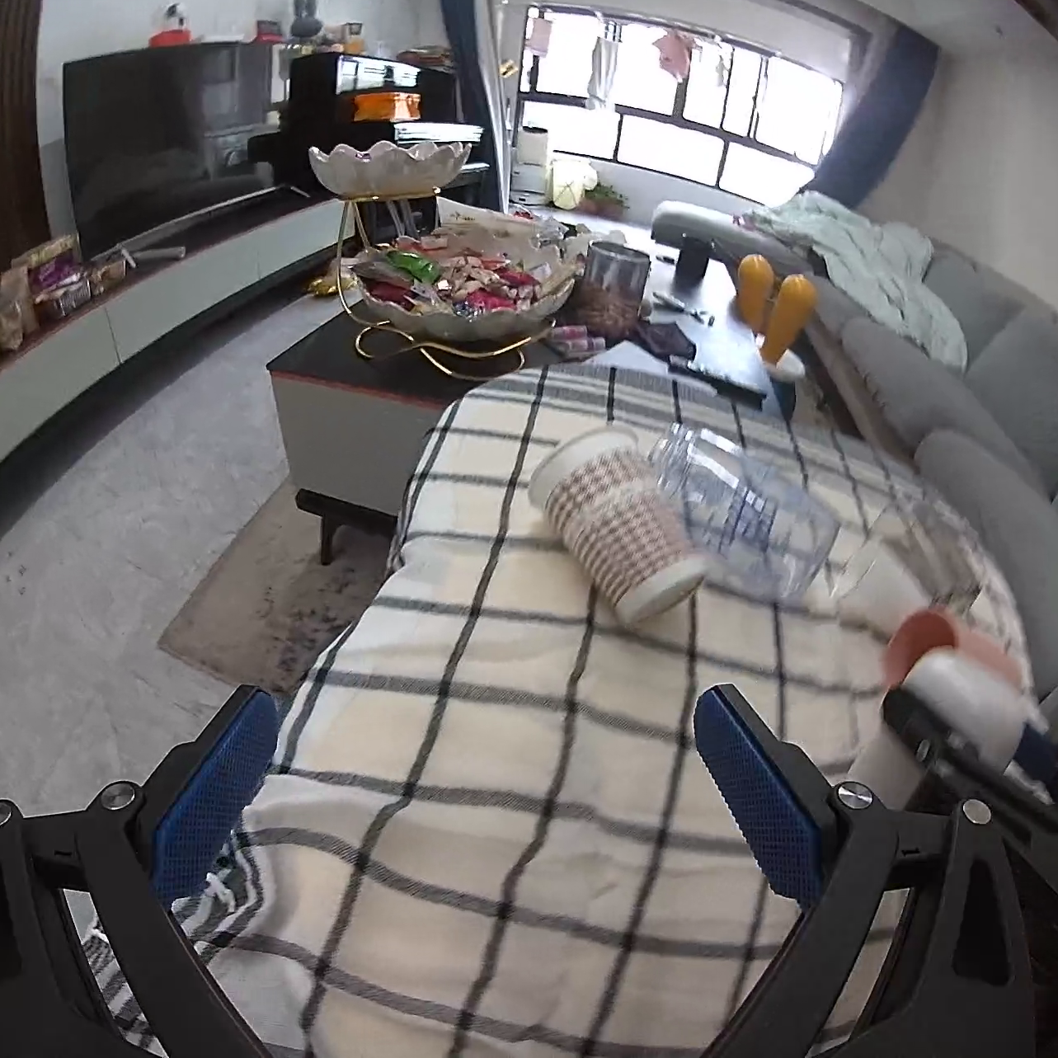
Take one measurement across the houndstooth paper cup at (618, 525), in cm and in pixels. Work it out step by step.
Real size ~ 5.7 cm
Edge pixels: (570, 552), (666, 499)
Size in pixels = sqrt((666 - 570)**2 + (552 - 499)**2) = 110 px
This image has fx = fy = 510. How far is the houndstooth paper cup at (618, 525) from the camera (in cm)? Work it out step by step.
Distance from the camera = focal length * real size / size in pixels = 510 * 5.7 / 110 = 26.4 cm
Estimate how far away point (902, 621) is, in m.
0.24
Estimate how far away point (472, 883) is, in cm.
17.2
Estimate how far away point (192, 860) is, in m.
0.06
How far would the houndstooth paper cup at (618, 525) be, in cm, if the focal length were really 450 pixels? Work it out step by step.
Distance from the camera = focal length * real size / size in pixels = 450 * 5.7 / 110 = 23.3 cm
